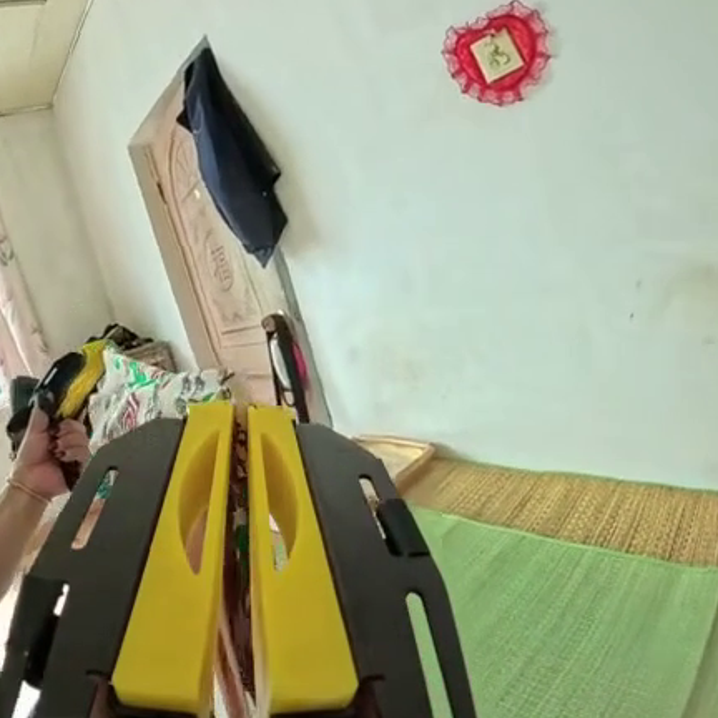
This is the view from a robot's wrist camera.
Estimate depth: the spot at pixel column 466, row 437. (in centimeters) Approx. 160.5 centimeters
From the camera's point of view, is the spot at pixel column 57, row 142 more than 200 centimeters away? Yes
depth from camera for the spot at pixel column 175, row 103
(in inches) Approx. 89.2 inches
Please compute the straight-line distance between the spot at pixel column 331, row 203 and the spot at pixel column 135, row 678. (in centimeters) Approx. 179.8 centimeters
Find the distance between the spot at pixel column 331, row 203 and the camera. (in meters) Approx. 1.733 meters
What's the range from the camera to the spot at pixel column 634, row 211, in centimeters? Approx. 103.0 centimeters
